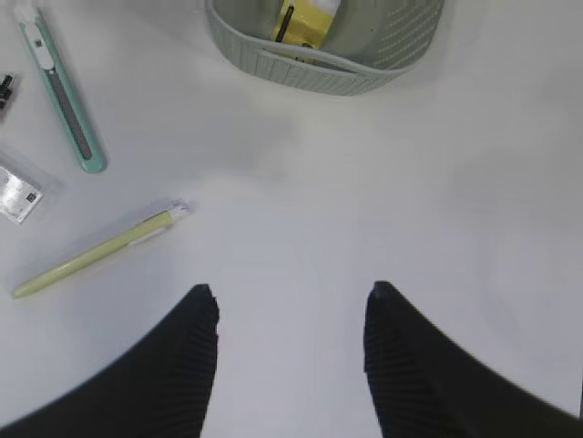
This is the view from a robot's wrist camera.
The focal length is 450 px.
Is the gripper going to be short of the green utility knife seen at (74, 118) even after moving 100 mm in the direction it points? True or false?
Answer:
True
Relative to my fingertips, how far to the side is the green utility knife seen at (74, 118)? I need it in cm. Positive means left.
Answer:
14.9
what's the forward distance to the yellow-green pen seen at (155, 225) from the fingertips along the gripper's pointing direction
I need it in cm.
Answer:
18.6
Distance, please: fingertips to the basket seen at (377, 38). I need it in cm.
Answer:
30.1
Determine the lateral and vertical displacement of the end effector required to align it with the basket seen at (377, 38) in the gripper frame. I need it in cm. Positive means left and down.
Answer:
[-7.8, -4.3]
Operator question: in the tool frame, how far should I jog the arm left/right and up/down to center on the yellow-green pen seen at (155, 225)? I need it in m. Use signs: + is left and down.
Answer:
[0.092, 0.074]
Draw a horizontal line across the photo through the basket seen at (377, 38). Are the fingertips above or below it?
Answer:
Below
